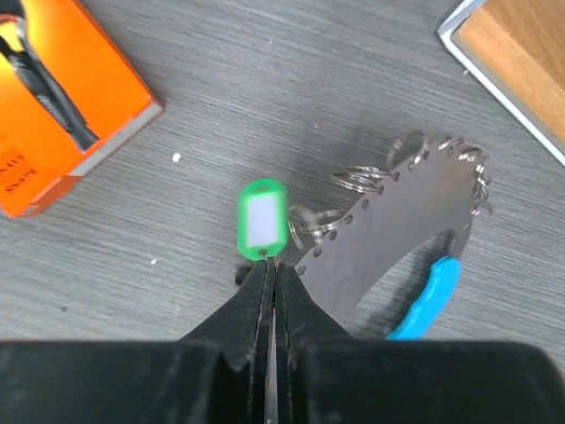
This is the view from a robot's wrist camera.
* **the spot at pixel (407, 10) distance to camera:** 238 millimeters
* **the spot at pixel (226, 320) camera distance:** 92 millimeters
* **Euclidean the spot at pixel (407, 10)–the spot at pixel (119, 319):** 243 millimeters
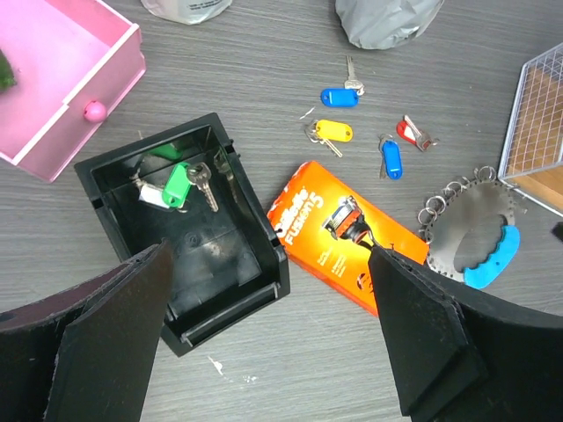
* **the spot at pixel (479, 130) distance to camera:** 477 millimeters
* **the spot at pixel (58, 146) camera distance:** 290 millimeters
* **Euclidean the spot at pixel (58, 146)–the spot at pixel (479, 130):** 505 millimeters
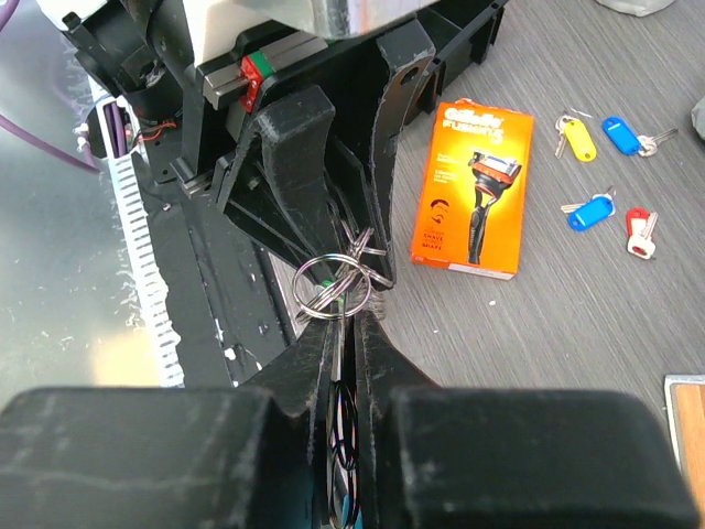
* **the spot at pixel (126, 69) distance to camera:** 387 millimeters
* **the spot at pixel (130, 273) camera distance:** 448 millimeters
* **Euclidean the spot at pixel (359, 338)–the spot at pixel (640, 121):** 496 millimeters
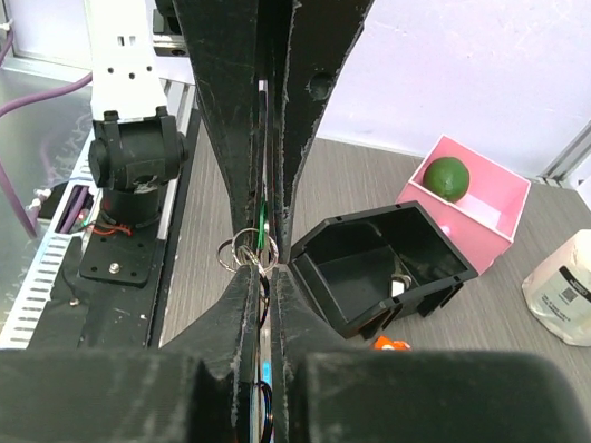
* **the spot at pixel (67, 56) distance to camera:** 670 millimeters
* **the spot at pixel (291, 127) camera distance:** 141 millimeters
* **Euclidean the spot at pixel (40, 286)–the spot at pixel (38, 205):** 106 millimeters
